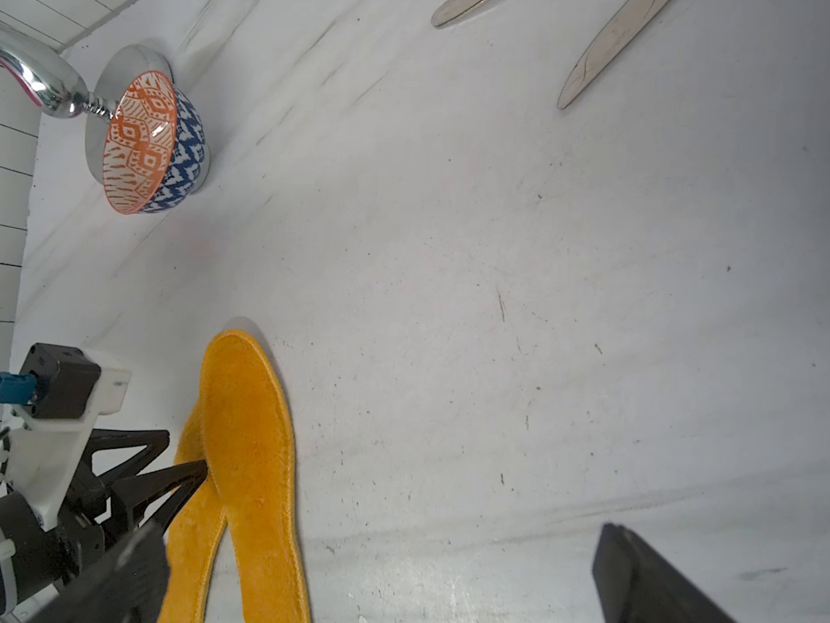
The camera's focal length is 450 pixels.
From the end effector's own viewpoint, up or down to point at the orange patterned bowl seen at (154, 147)?
1: up
2: down
-> 1: up
Would the hand remain short of the orange patterned bowl following a 9 in forward move along its axis?
1: No
2: Yes
-> 2: Yes
Give the lateral move that would center the gripper on the orange patterned bowl.
1: right: 9 in
2: left: 9 in
-> 2: left: 9 in
